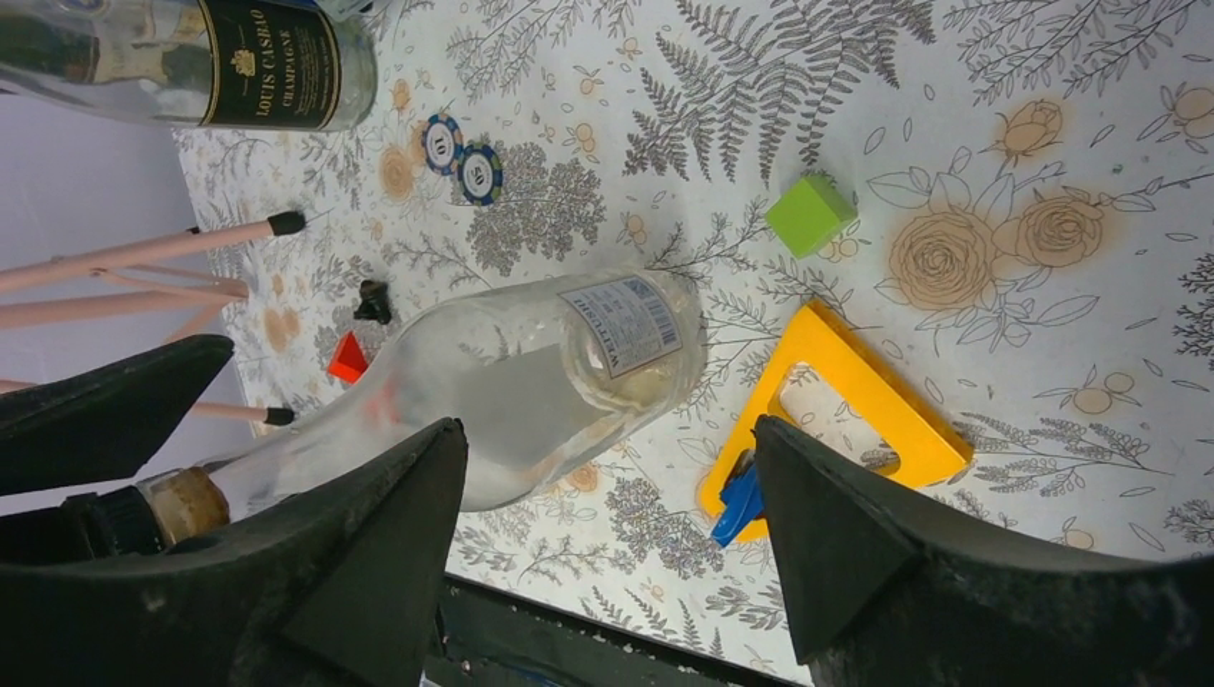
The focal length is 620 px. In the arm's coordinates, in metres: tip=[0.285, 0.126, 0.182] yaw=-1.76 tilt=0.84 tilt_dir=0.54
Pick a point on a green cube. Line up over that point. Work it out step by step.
Green cube: pixel (811, 213)
Going straight down, the gripper lands at: (842, 302)
Gap right in the image ≈ -0.010 m
Gap up in the image ≈ 0.041 m
Image right, in the arm's axes = (cos(yaw), sin(yaw)) = (cos(-1.76), sin(-1.76)) = (-0.188, -0.982)
Image up, in the arm's axes = (-sin(yaw), cos(yaw)) = (0.982, -0.188)
Move = gap right × image right + gap up × image up = -0.010 × (-0.188, -0.982) + 0.041 × (0.982, -0.188) = (0.042, 0.002) m
New position = tip + move = (0.285, 0.126) + (0.042, 0.002) = (0.327, 0.128) m
Distance to move = √(0.042² + 0.002²) = 0.042 m
Lined up before moving (within 0.02 m)? 0.042 ≥ 0.02, so no
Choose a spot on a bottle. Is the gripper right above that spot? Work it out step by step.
Bottle: pixel (183, 63)
Going straight down, the gripper lands at: (842, 302)
Gap right in the image ≈ -0.333 m
Gap up in the image ≈ 0.119 m
Image right, in the arm's axes = (cos(yaw), sin(yaw)) = (cos(-1.76), sin(-1.76)) = (-0.188, -0.982)
Image up, in the arm's axes = (-sin(yaw), cos(yaw)) = (0.982, -0.188)
Move = gap right × image right + gap up × image up = -0.333 × (-0.188, -0.982) + 0.119 × (0.982, -0.188) = (0.179, 0.305) m
New position = tip + move = (0.285, 0.126) + (0.179, 0.305) = (0.464, 0.431) m
Distance to move = √(0.179² + 0.305²) = 0.354 m
Lined up (within 0.02 m)? 0.354 ≥ 0.02, so no
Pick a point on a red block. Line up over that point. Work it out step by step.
Red block: pixel (347, 361)
Going straight down, the gripper lands at: (842, 302)
Gap right in the image ≈ -0.404 m
Gap up in the image ≈ -0.096 m
Image right, in the arm's axes = (cos(yaw), sin(yaw)) = (cos(-1.76), sin(-1.76)) = (-0.188, -0.982)
Image up, in the arm's axes = (-sin(yaw), cos(yaw)) = (0.982, -0.188)
Move = gap right × image right + gap up × image up = -0.404 × (-0.188, -0.982) + (-0.096) × (0.982, -0.188) = (-0.018, 0.415) m
New position = tip + move = (0.285, 0.126) + (-0.018, 0.415) = (0.267, 0.541) m
Distance to move = √((-0.018)² + 0.415²) = 0.415 m
Lined up before moving (within 0.02 m)? 0.415 ≥ 0.02, so no
